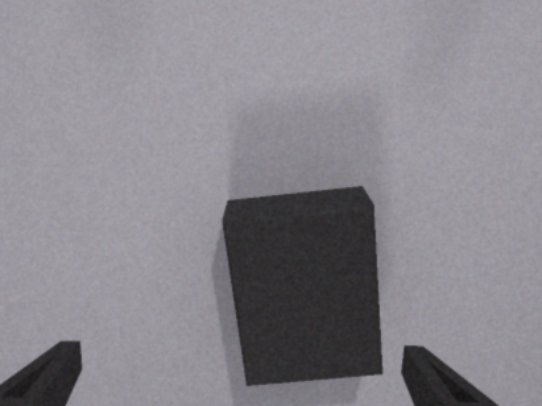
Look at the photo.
The along-axis distance from the fingertips to the block seen at (305, 285) works out to 23mm.
The z-distance from the camera to the tray seen at (241, 70) is 147mm.
In the pointing direction, the distance still to close between the jaws and pixel (27, 255) is 47mm.
